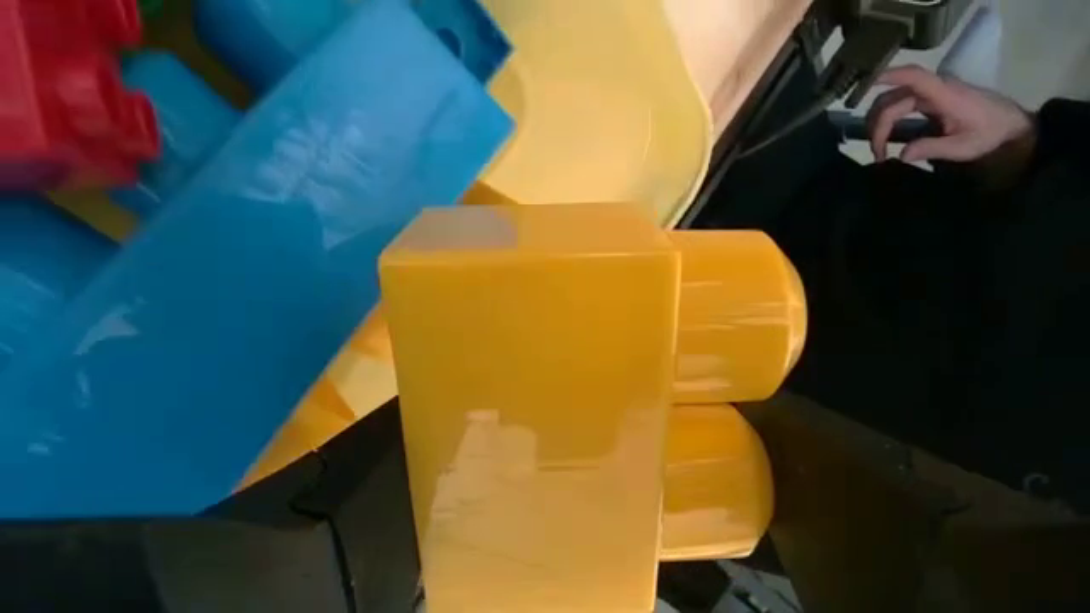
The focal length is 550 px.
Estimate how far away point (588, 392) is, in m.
0.076
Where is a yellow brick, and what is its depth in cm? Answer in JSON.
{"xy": [532, 288], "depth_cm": 7.0}
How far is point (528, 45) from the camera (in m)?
0.182
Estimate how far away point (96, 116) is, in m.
0.075
